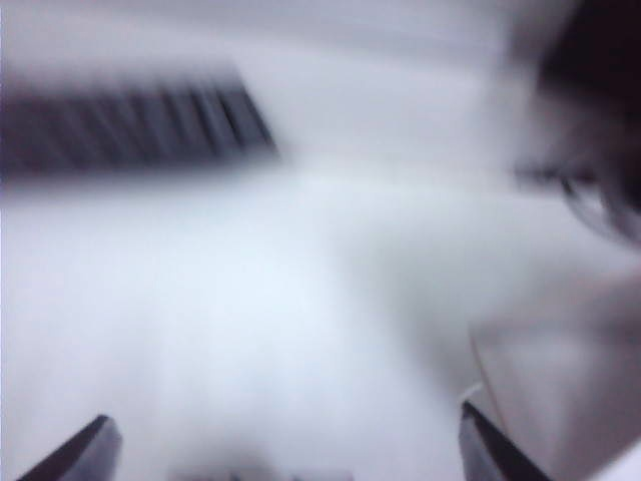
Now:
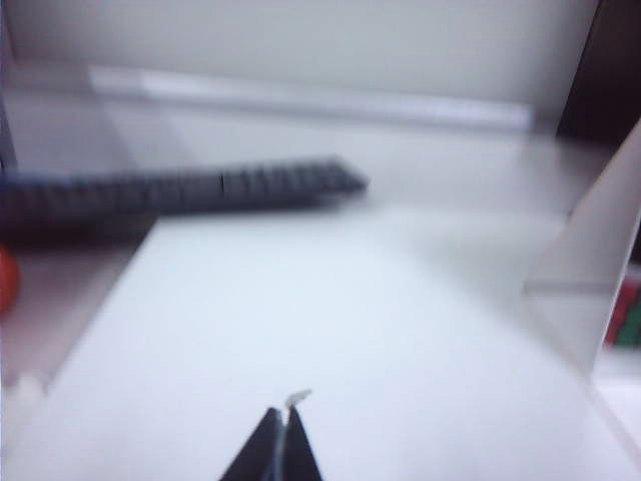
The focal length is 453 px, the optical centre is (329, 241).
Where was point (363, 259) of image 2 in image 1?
[248, 270]
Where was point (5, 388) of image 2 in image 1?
out of view
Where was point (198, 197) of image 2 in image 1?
out of view
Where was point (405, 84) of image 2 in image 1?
out of view
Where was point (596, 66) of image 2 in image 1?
out of view
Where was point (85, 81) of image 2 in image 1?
out of view
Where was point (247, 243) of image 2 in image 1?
[48, 240]
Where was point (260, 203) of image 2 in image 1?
[80, 151]
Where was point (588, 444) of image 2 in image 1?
out of view
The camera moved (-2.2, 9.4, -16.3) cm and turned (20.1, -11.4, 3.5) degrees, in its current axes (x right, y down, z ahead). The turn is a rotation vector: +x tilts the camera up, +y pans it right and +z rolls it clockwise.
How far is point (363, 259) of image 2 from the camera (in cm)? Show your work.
Match in image 1: (248, 270)
Lens distortion: small
Without the rotation = (248, 270) rotated by (-20.1, 11.4, -3.5) degrees = (344, 442)
Shift in y = 442 - 259 = 183 px
Pixels from centre = 442 - 241 = 201 px
Depth = (focal length * move down - pixels from centre * move ahead) / shift = (453 * 9.4 - 201 * (-16.3)) / 183 = (4258.2 - (-3276.3)) / 183 = 7534.5 / 183 = 41.2 cm
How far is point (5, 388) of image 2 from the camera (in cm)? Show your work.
Match in image 1: out of view, so can't triangulate
Depth by eye ~ 27.1 cm
